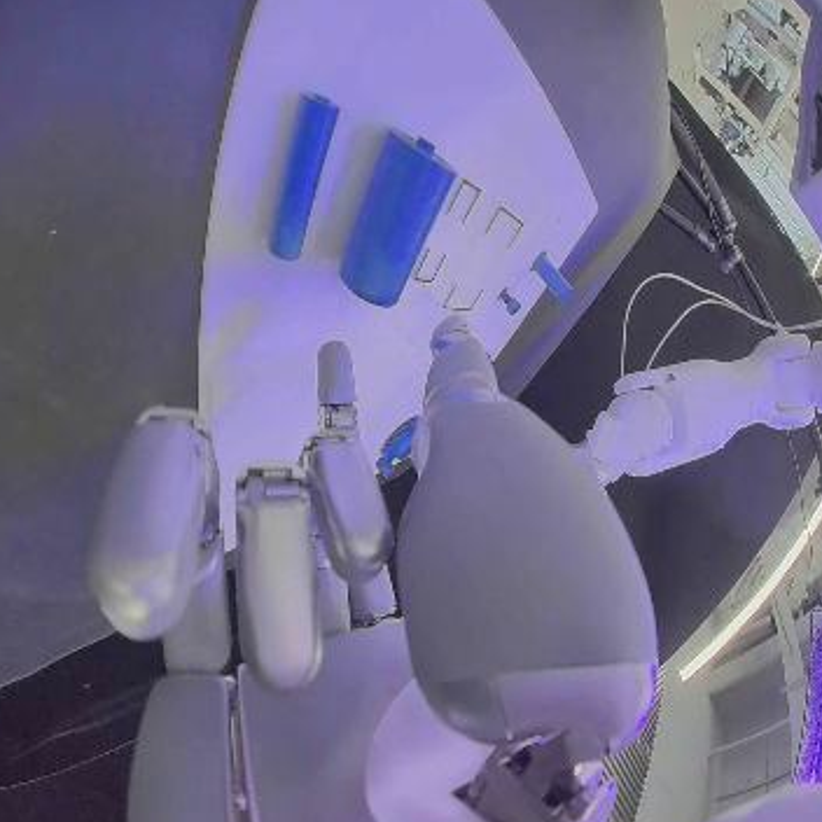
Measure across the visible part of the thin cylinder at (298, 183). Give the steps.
Actual span: about 5.0 cm
Opposite edges: (278, 257), (321, 100)
Span in pixels = sqrt((321 - 278)^2 + (257 - 100)^2) = 163 px
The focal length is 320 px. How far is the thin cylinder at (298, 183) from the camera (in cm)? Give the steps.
Distance from the camera = focal length * actual span / span in pixels = 320 * 5.0 / 163 = 9.8 cm
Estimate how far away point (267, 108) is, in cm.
7.9
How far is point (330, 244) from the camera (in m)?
0.14
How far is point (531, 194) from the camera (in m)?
0.20
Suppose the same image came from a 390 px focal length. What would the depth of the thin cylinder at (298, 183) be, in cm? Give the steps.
Distance from the camera = focal length * actual span / span in pixels = 390 * 5.0 / 163 = 12.0 cm
